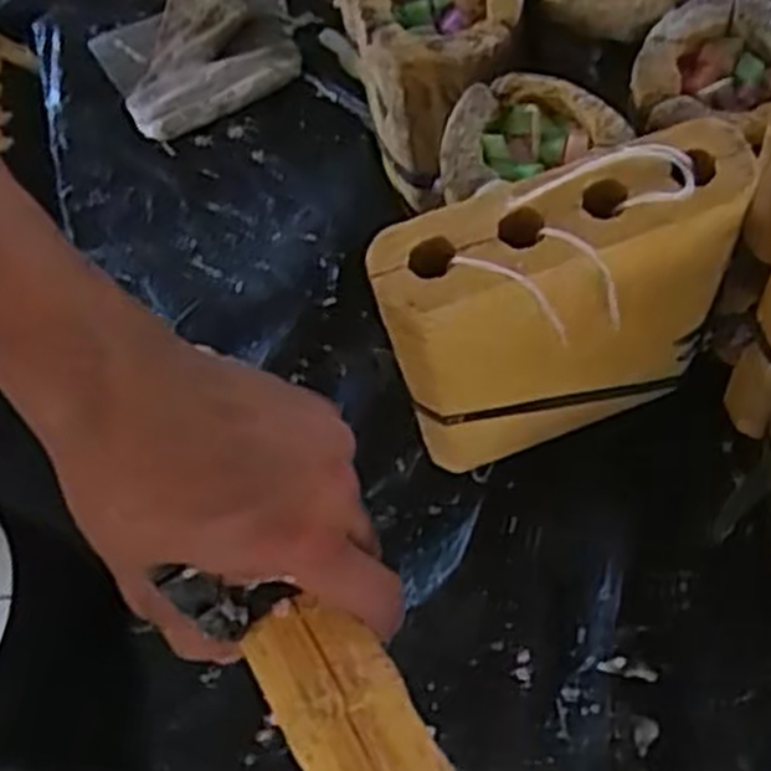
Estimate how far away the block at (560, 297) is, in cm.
48.4
